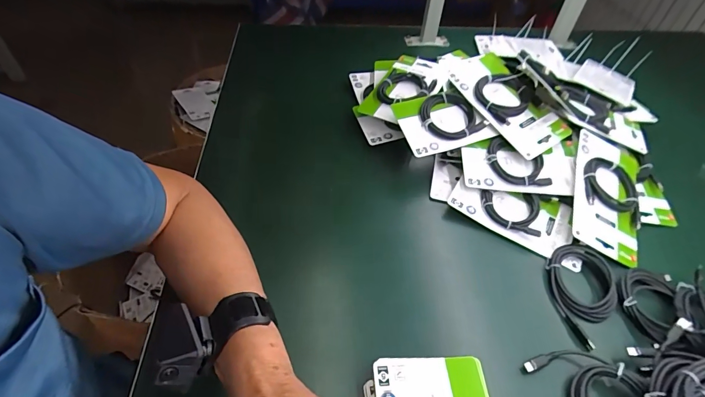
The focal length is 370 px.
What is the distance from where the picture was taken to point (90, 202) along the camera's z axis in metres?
0.277

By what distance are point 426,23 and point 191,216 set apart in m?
0.677

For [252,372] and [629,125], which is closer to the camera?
[252,372]

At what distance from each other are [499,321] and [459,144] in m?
0.245

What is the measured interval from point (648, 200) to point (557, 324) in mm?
269

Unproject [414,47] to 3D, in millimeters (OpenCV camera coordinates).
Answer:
(143, -349, 852)

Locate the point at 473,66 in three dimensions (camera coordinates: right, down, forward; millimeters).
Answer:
(192, -209, 582)

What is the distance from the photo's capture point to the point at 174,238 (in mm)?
344

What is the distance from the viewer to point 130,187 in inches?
12.10

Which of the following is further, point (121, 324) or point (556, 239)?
point (121, 324)

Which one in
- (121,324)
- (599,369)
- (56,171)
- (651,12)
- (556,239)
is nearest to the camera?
(56,171)

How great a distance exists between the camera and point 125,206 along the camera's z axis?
0.301 m

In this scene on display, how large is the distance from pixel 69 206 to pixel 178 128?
1017mm

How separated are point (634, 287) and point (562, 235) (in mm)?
95

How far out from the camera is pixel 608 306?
40.6 cm

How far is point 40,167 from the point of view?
0.807ft

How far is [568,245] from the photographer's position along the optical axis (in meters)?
0.460

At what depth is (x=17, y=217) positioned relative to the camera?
23.1 cm

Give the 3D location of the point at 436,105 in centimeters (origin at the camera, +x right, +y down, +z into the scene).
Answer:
(12.7, -14.0, 55.4)

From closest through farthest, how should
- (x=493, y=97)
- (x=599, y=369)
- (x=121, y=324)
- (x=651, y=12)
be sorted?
(x=599, y=369) < (x=493, y=97) < (x=121, y=324) < (x=651, y=12)

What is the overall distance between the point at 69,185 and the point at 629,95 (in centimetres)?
83.9

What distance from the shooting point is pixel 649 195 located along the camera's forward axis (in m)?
0.534

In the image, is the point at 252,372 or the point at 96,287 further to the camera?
the point at 96,287
